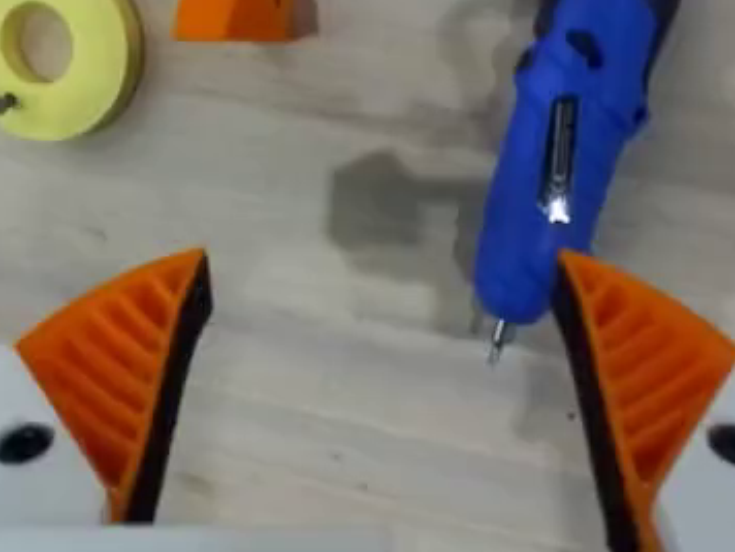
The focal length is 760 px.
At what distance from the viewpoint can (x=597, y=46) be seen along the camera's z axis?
0.283 m

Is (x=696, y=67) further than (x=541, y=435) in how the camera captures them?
No

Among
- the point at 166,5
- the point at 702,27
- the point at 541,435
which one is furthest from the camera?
the point at 541,435

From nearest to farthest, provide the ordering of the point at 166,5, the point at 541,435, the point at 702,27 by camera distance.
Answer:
the point at 702,27
the point at 166,5
the point at 541,435

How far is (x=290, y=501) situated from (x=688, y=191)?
0.252 meters

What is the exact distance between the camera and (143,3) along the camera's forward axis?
1.140ft

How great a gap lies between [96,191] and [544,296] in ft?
0.736

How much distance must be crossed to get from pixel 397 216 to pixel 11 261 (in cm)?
20.5

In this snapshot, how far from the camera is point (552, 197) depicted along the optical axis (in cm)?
29.9

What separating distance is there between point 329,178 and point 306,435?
135 millimetres

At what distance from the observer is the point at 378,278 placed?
0.367 metres

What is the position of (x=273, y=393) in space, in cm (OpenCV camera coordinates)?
(-4.9, 6.0, 39.1)

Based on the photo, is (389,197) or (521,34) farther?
(389,197)

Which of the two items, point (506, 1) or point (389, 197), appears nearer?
point (506, 1)

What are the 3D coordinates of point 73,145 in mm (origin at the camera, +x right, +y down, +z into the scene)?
(-147, -65, 372)

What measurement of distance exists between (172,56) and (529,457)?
0.263m

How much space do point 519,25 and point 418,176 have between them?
80 mm

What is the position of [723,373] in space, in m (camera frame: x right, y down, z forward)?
(0.062, 0.017, 0.134)

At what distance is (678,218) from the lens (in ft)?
1.109

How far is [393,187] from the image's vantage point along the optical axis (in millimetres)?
354

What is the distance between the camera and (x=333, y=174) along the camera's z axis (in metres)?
0.356

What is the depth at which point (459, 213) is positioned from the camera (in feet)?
1.159

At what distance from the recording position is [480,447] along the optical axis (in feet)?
1.263
